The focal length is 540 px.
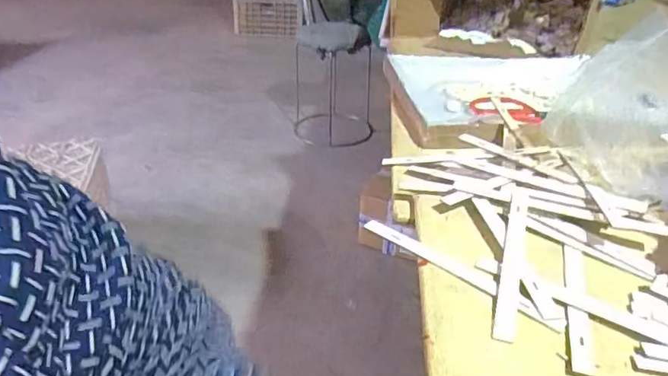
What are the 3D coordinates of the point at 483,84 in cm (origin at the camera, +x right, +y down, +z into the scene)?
(24.6, -17.1, 90.4)

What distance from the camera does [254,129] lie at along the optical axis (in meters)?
2.17

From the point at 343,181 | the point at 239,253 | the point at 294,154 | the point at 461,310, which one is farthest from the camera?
the point at 294,154

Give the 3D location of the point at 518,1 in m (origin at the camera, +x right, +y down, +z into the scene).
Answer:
(0.400, -0.406, 1.191)

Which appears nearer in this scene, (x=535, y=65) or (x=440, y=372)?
(x=440, y=372)

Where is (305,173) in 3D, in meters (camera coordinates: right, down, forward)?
(-0.106, -0.054, 1.944)

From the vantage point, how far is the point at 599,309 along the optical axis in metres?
0.46

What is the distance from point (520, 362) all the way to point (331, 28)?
5.609 ft

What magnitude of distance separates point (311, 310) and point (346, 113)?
1.18 m

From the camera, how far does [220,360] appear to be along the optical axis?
316mm

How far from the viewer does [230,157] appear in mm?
2045

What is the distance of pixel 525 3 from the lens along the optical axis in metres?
1.19

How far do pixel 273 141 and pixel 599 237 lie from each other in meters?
1.72

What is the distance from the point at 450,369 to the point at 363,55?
2.07m

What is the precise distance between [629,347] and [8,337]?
42.3 cm

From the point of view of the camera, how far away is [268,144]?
6.959ft

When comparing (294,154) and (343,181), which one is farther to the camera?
(294,154)

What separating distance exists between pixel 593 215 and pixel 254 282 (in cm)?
108.1

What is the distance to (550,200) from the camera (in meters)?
0.56

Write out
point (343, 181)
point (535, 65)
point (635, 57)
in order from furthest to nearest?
point (343, 181), point (535, 65), point (635, 57)

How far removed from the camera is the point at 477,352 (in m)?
0.42

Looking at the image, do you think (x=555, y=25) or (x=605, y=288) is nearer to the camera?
(x=605, y=288)

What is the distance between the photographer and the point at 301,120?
2.29 metres
